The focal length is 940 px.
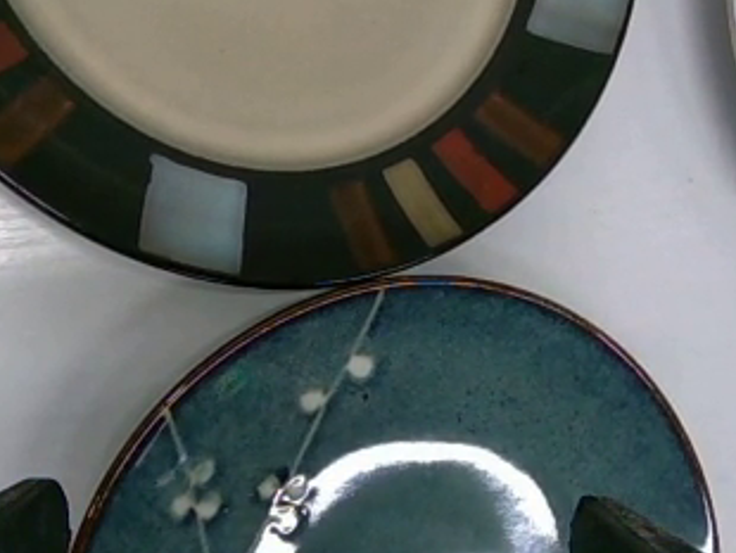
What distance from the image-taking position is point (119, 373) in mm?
256

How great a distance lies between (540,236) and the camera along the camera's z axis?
0.306 m

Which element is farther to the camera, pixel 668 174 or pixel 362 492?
pixel 668 174

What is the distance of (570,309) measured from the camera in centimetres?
28.2

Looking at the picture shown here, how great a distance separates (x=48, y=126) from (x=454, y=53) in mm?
119

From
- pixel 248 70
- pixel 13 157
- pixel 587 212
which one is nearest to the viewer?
pixel 13 157

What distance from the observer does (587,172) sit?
0.313 meters

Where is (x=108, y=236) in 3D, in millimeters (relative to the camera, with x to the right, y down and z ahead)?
(-64, -10, 233)

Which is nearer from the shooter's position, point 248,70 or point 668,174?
point 248,70

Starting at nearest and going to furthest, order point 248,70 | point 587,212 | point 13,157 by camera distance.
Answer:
point 13,157 < point 248,70 < point 587,212

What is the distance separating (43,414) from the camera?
24.8 centimetres

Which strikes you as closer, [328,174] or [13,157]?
[13,157]

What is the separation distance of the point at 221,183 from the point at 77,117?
40mm

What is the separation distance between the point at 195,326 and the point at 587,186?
5.39 inches

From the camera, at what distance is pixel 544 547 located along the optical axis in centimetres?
30.1

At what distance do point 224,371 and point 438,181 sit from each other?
0.082 meters

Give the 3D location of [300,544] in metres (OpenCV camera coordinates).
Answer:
(-0.020, 0.078, 0.266)

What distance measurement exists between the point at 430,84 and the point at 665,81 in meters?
0.093

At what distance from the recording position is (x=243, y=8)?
0.870 ft

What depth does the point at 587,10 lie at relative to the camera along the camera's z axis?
0.290m

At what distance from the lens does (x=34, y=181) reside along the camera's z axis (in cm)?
22.8

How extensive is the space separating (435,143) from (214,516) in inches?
4.85

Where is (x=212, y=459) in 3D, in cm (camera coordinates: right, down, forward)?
(-4.2, 5.0, 24.9)
